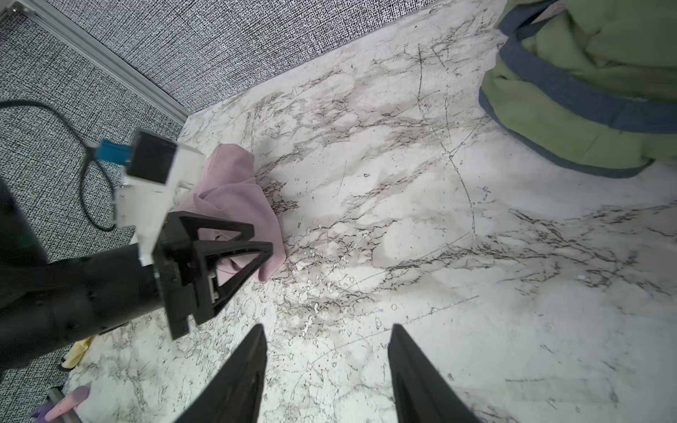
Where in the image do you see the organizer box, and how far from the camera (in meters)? not in the image
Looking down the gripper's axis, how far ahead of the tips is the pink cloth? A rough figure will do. 0.26 metres
